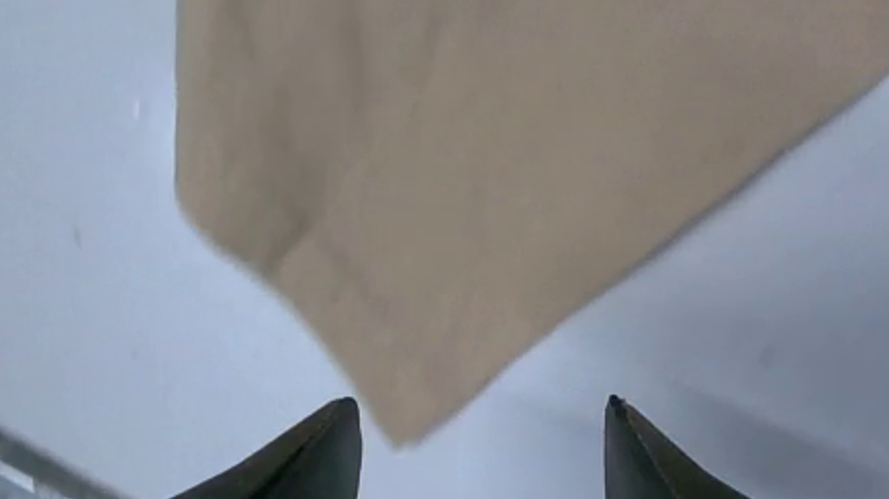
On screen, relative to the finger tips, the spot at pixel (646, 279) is higher.
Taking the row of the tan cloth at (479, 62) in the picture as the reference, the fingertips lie below it.
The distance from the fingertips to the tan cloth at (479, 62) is 3.9 in.
